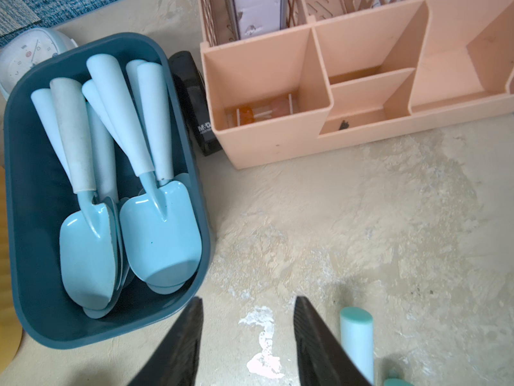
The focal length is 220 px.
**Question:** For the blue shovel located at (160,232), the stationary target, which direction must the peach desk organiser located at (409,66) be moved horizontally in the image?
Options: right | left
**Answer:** left

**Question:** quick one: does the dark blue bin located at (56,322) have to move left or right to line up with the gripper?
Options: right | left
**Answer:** right

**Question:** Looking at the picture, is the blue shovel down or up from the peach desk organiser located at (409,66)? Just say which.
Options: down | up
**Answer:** down

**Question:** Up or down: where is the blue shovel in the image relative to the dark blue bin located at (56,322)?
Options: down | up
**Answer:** up

